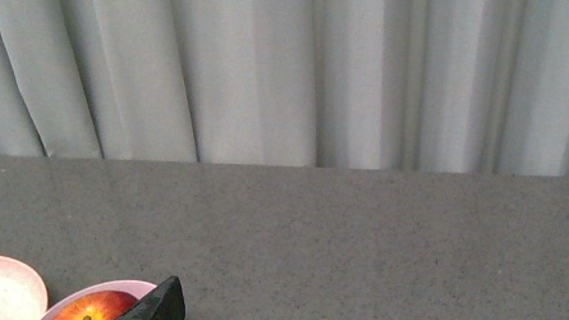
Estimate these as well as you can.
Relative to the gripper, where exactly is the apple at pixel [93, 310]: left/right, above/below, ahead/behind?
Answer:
Shift 0.210 metres to the left, 0.232 metres down and 0.226 metres forward.
